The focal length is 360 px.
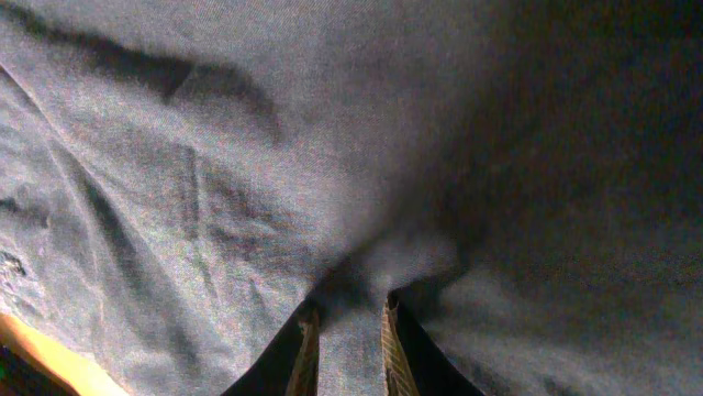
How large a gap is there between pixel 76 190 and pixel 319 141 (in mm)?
135

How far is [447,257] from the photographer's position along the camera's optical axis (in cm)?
8.8

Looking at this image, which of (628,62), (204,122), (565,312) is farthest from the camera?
(204,122)

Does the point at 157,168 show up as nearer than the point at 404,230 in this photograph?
No

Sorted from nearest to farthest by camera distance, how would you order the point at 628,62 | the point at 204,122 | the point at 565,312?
the point at 628,62, the point at 565,312, the point at 204,122

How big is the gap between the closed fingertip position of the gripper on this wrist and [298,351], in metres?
0.031

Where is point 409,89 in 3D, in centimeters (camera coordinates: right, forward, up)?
(1.3, 7.8, 2.3)

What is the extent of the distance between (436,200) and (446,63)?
31mm

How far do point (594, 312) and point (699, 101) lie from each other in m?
0.047

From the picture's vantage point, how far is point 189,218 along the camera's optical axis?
0.409 ft

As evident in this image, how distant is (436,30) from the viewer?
71 millimetres

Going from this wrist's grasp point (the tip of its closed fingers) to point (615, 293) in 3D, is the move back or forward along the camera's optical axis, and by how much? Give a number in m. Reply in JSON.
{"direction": "back", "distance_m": 0.019}

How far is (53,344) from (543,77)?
0.350 metres

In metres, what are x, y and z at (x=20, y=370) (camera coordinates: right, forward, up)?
(-0.293, 0.317, -0.155)

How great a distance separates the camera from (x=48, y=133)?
0.156 m

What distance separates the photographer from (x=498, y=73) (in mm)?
69

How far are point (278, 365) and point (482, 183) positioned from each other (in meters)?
0.056

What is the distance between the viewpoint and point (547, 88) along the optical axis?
0.067 meters

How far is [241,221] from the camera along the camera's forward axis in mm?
116

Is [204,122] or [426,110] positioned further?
[204,122]

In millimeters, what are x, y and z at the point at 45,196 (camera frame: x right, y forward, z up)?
(-152, 177, 0)

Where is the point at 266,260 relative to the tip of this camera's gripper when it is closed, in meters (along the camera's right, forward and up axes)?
(-0.026, 0.021, 0.014)

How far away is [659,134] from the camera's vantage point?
0.062 m

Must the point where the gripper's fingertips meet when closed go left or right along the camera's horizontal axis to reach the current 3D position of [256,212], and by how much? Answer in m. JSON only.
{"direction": "left", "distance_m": 0.028}

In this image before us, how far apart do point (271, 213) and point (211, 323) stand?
0.069 metres

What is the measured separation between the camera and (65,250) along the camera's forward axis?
7.23 inches

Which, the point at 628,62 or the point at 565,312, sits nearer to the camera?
the point at 628,62
